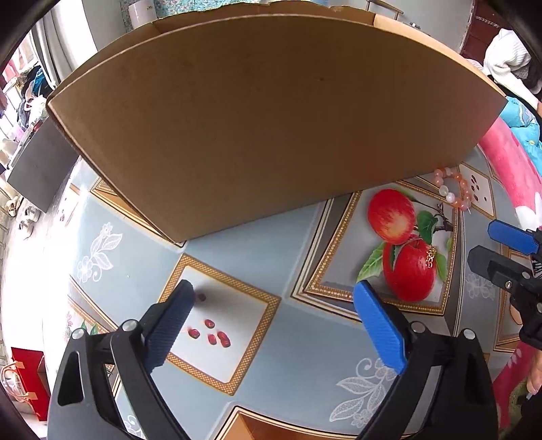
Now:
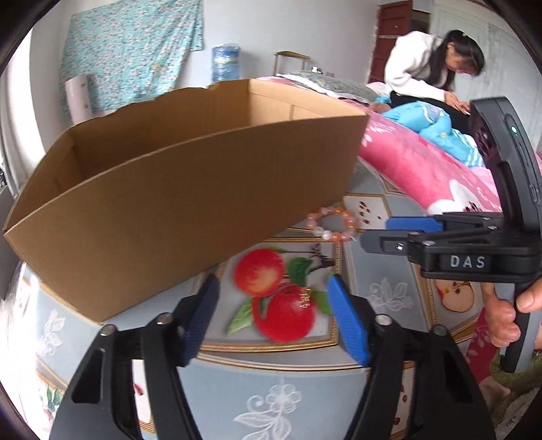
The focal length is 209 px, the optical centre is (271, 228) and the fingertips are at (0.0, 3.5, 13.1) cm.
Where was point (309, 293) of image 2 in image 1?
[434, 253]
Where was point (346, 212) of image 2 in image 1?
[463, 181]
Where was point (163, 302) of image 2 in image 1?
[276, 227]
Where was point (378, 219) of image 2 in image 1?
[484, 200]
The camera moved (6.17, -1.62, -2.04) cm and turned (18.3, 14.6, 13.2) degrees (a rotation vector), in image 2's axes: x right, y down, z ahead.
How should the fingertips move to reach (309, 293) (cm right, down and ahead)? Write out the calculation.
Match in image 1: (434, 253)
Lens distortion: too large to triangulate
Depth ≈ 15.8 cm
Right of the camera ≈ 3.1 cm
Down from the camera ≈ 5.2 cm
From the fingertips = (right, down, depth) − fingertips = (3.1, 5.2, 15.8) − (0.0, 3.5, 13.1) = (3.1, 1.7, 2.7) cm
Would the fingertips close on that exact spot? no
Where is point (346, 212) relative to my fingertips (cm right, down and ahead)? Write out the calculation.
Match in image 1: (463, 181)
Lens distortion: too large to triangulate
Depth ≈ 21.8 cm
Right of the camera ≈ 8.2 cm
Down from the camera ≈ -1.8 cm
From the fingertips = (right, down, depth) − fingertips = (8.2, -1.8, 21.8) − (0.0, 3.5, 13.1) = (8.2, -5.3, 8.7) cm
Would the fingertips close on that exact spot? no
